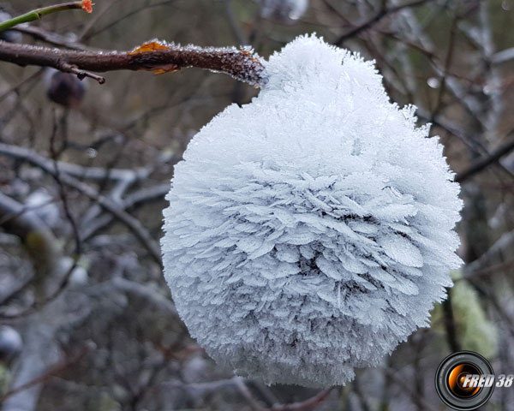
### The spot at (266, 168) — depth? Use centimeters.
The depth is 5.1 cm.

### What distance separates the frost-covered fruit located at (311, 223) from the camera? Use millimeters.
Approximately 50 mm.

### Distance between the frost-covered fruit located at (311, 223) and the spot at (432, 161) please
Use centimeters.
They're about 0.9 cm apart.

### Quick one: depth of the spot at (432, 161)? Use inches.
2.0 in.

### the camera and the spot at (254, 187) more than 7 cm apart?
no

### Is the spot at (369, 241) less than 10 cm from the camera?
yes

